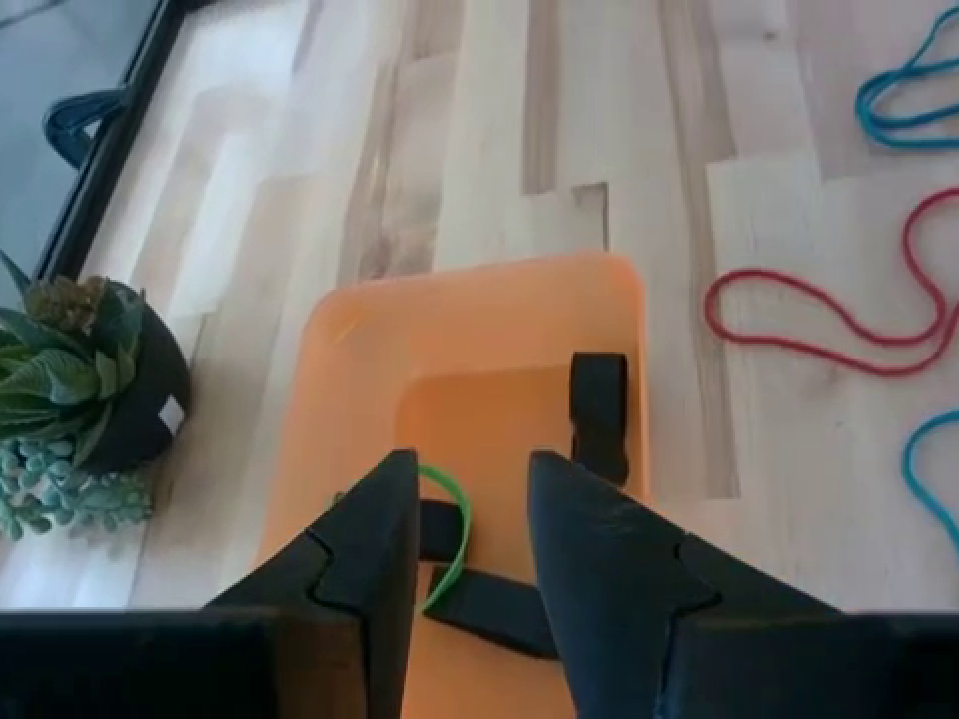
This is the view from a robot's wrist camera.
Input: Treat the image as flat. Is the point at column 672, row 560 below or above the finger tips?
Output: Below
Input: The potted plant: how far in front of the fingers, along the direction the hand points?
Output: Roughly 5.6 in
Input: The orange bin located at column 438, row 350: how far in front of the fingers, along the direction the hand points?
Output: Roughly 6.8 in
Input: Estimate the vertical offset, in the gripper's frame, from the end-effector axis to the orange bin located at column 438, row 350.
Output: Down by 1.4 in
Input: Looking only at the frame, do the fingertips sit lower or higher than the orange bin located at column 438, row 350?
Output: Lower
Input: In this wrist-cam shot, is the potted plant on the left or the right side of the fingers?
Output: Left
